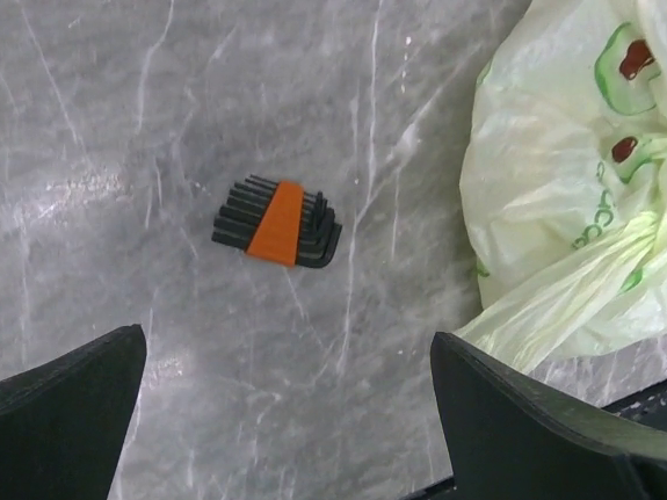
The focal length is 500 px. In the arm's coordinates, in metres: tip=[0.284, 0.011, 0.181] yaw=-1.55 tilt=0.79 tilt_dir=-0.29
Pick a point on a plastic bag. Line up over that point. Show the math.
Plastic bag: at (638, 107)
Where the gripper would land: (218, 271)
Gap right in the picture ~ 0.220 m
Gap up in the picture ~ 0.095 m
Picture right, in the arm's axes = (cos(yaw), sin(yaw)) = (cos(-1.55), sin(-1.55)) = (0.021, -1.000)
Picture up, in the arm's axes = (-sin(yaw), cos(yaw)) = (1.000, 0.021)
Move = gap right * picture right + gap up * picture up = 0.220 * (0.021, -1.000) + 0.095 * (1.000, 0.021) = (0.100, -0.218) m
New position = tip + move = (0.284, 0.011) + (0.100, -0.218) = (0.384, -0.207) m
Length of the move = sqrt(0.100**2 + (-0.218)**2) = 0.240 m
Lined up already (within 0.02 m)? 0.240 >= 0.02, so no
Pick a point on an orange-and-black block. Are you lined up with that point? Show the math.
Orange-and-black block: at (276, 223)
Where the gripper would land: (218, 271)
Gap right in the picture ~ 0.035 m
Gap up in the picture ~ 0.029 m
Picture right, in the arm's axes = (cos(yaw), sin(yaw)) = (cos(-1.55), sin(-1.55)) = (0.021, -1.000)
Picture up, in the arm's axes = (-sin(yaw), cos(yaw)) = (1.000, 0.021)
Move = gap right * picture right + gap up * picture up = 0.035 * (0.021, -1.000) + 0.029 * (1.000, 0.021) = (0.030, -0.034) m
New position = tip + move = (0.284, 0.011) + (0.030, -0.034) = (0.314, -0.023) m
Length of the move = sqrt(0.030**2 + (-0.034)**2) = 0.045 m
Lined up (within 0.02 m)? 0.045 >= 0.02, so no
